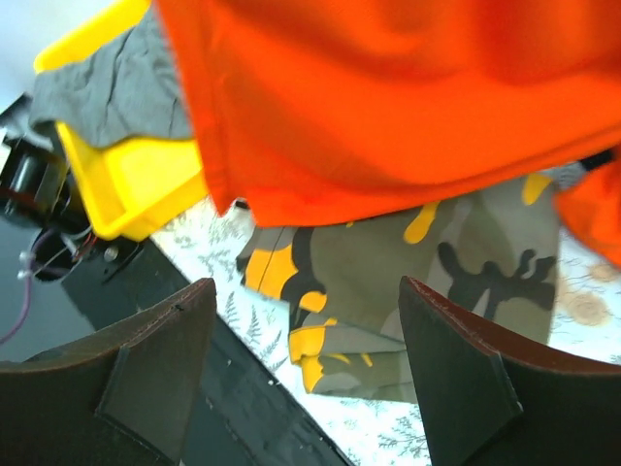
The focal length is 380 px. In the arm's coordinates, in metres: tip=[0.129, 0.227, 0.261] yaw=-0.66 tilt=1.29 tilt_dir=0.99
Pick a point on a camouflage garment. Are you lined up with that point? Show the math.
Camouflage garment: at (481, 247)
Where the gripper would land, going straight down: (370, 351)
Error right in the image ~ 0.107 m
Error up in the image ~ 0.088 m
Image right, in the arm's axes = (cos(yaw), sin(yaw)) = (cos(-0.66), sin(-0.66)) = (0.790, -0.613)
Image up, in the arm's axes = (-sin(yaw), cos(yaw)) = (0.613, 0.790)
Move = error right * image right + error up * image up = 0.107 * (0.790, -0.613) + 0.088 * (0.613, 0.790) = (0.138, 0.004) m
New position = tip + move = (0.129, 0.227) + (0.138, 0.004) = (0.267, 0.231) m
Length of the move = sqrt(0.138**2 + 0.004**2) = 0.138 m
Lined up (within 0.02 m)? 0.138 >= 0.02, so no
